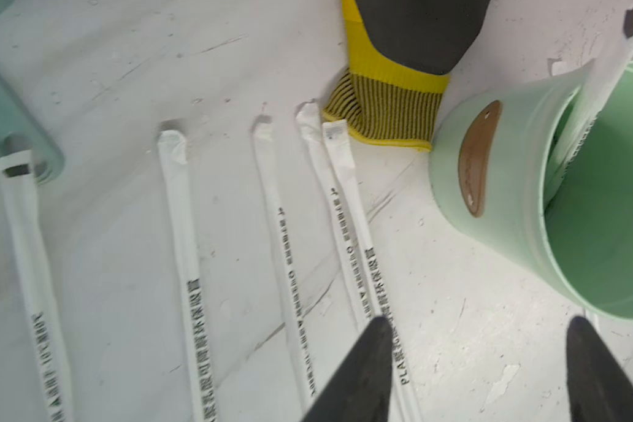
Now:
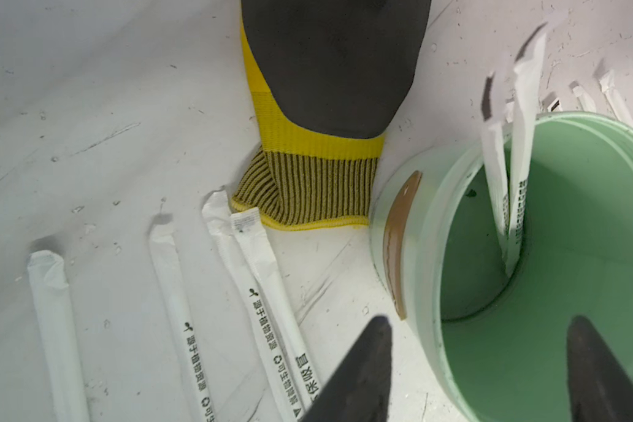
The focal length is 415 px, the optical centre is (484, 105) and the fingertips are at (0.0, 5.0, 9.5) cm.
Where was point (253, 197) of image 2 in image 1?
[341, 111]
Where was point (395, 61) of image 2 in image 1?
[467, 10]
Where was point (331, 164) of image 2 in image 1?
[404, 93]
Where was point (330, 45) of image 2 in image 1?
out of view
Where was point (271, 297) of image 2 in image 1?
[349, 197]
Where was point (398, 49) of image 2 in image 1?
[471, 0]
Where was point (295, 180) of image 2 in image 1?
[375, 101]
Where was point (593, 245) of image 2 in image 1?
[628, 184]
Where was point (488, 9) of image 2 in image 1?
out of view
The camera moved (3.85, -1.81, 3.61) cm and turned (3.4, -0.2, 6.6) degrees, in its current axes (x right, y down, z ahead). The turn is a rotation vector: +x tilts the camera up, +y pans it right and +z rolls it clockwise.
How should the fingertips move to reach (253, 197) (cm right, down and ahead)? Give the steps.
Match in image 1: (341, 111)
Lens distortion: small
Without the rotation = (341, 111) rotated by (-3.4, 0.2, -6.6) degrees = (345, 152)
Shift in x = 345 - 253 = 92 px
Pixels from centre = 345 - 484 = -139 px
Depth = (focal length × move right - pixels from centre × move ahead) / shift = (415 × 3.85 - (-139) × 3.61) / 92 = (1597.75 - (-501.79)) / 92 = 2099.54 / 92 = 22.8 cm
Right of the camera ≈ -12.7 cm
Down from the camera ≈ 4.8 cm
From the fingertips = (right, down, depth) - fingertips = (-12.7, 4.8, 22.8) - (0.0, 5.0, 9.5) = (-12.7, -0.2, 13.3) cm
Between the fingers? no
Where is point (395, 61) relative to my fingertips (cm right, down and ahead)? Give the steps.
Match in image 1: (467, 10)
Lens distortion: small
Without the rotation = (467, 10) rotated by (-3.4, 0.2, -6.6) degrees = (459, 38)
Shift in x = 459 - 395 = 64 px
Pixels from centre = 459 - 484 = -25 px
Depth = (focal length × move right - pixels from centre × move ahead) / shift = (415 × 3.85 - (-25) × 3.61) / 64 = (1597.75 - (-90.25)) / 64 = 1688 / 64 = 26.4 cm
Right of the camera = (x - centre x) × depth / focal length = (395 - 484) × 26.4 / 415 = -5.7 cm
Down from the camera = (y - centre y) × depth / focal length = (61 - 105) × 26.4 / 415 = -2.8 cm
From the fingertips = (right, down, depth) - fingertips = (-5.7, -2.8, 26.4) - (0.0, 5.0, 9.5) = (-5.7, -7.8, 16.9) cm
Between the fingers? no
